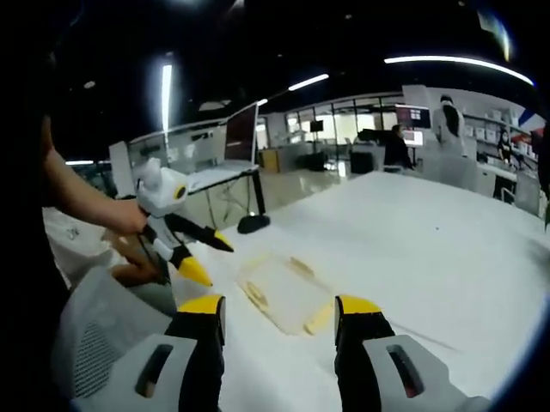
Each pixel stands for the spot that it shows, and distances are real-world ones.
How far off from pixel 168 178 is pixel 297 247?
309 millimetres

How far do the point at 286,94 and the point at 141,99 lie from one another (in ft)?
13.885

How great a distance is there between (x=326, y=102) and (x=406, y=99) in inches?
96.68

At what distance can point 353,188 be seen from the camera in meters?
0.785

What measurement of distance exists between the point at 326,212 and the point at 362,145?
390.9 centimetres

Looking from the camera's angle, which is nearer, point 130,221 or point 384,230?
point 130,221

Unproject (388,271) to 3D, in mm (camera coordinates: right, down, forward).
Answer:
(210, 115, 289)

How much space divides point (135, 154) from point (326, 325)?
6.299 m

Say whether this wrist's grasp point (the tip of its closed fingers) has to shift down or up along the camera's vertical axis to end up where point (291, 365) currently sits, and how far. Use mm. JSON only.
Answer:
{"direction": "down", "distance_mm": 139}

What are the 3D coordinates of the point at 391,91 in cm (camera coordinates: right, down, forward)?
(327.0, -348.5, 362.2)

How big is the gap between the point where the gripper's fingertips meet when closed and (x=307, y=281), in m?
0.203

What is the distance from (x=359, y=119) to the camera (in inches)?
176.89

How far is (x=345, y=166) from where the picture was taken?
452.8cm

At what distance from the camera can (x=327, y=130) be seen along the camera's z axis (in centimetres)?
489.5

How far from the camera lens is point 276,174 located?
4.932 meters

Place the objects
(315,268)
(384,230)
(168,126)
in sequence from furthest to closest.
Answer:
(168,126) → (384,230) → (315,268)

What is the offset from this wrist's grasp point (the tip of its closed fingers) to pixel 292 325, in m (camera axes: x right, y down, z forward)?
(0.010, 0.112, 0.101)

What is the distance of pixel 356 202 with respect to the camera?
0.622m

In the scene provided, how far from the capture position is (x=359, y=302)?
0.295 ft

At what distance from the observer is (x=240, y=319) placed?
0.247m

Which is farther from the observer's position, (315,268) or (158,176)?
(315,268)

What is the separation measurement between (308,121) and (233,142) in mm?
5076

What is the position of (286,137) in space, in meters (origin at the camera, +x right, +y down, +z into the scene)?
(0.255, -2.245, 5.188)

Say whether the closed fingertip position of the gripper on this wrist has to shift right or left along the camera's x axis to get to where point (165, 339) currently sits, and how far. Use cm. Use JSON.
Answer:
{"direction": "left", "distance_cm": 5.9}

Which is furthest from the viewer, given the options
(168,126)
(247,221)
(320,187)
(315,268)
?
(168,126)

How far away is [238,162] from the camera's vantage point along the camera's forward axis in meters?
0.721

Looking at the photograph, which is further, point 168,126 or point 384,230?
point 168,126
